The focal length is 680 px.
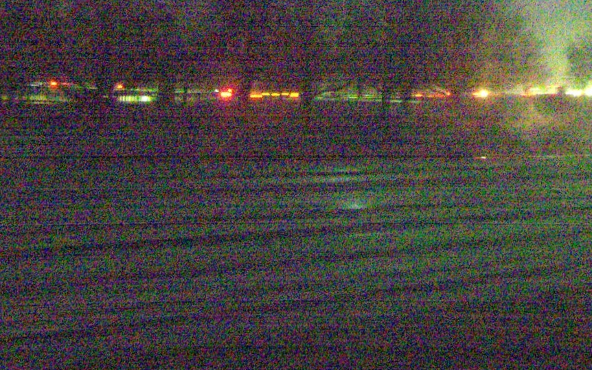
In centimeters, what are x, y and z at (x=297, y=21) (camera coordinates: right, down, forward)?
(11, -852, 3609)

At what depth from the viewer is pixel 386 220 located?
11.0 feet

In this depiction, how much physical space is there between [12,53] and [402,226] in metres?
22.6

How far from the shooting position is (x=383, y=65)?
3126cm

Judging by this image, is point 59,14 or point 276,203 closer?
point 276,203

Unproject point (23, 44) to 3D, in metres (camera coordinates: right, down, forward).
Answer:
(-9.42, -4.70, 23.55)

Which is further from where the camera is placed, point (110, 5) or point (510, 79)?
point (510, 79)

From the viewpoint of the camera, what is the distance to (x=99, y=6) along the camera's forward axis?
88.0 ft

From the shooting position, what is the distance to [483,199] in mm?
3584

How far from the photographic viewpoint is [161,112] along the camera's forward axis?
2167 inches

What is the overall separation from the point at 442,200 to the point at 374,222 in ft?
1.28

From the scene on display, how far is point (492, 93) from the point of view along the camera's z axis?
3055cm

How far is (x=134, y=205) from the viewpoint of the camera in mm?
2728

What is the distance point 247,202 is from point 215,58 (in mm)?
26255

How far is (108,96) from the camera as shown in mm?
28146

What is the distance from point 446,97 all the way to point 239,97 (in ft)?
52.7

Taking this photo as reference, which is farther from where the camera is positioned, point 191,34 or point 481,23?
point 481,23

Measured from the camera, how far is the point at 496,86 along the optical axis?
30.5 m

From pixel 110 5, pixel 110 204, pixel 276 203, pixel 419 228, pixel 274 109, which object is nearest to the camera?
pixel 110 204

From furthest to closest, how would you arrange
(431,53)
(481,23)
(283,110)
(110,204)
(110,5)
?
(283,110) → (481,23) → (431,53) → (110,5) → (110,204)

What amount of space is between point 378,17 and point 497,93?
7.06 m

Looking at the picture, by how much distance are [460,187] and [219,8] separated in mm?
21465

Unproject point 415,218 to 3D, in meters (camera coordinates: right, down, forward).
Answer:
(0.61, 0.16, 3.43)
